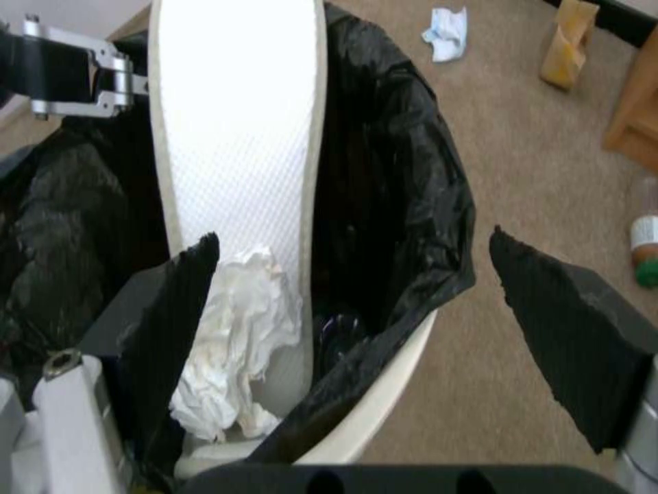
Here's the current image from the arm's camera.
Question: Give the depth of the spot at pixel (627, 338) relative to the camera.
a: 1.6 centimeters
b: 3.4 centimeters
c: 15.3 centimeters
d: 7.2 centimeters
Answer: d

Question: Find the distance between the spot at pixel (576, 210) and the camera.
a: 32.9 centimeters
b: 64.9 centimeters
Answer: b

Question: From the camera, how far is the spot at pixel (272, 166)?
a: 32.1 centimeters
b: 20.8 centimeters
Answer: b

